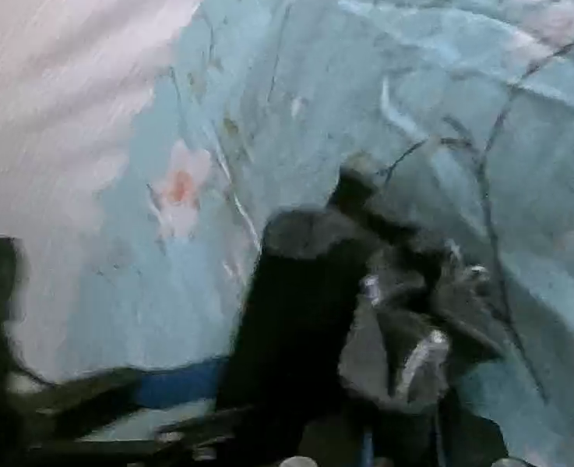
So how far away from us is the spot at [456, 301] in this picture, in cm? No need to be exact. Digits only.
10
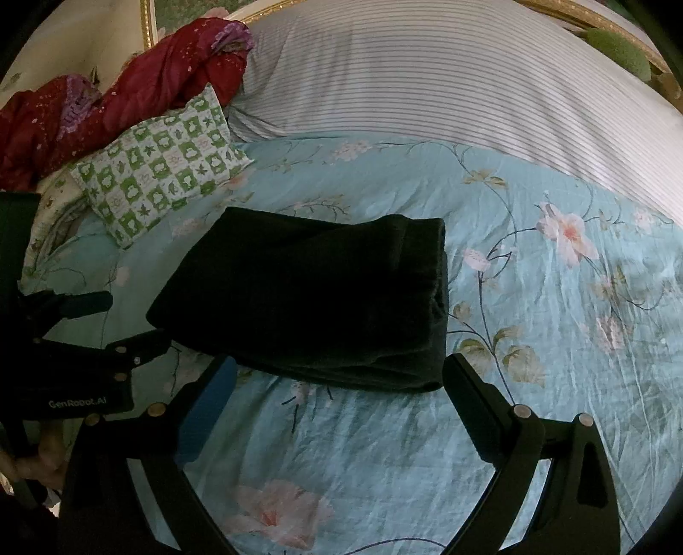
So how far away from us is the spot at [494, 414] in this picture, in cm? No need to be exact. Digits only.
7
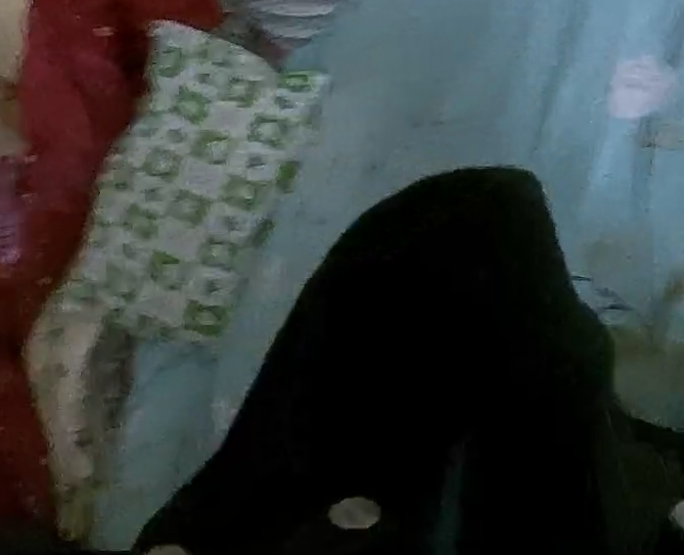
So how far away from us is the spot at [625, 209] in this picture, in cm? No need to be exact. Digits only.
20
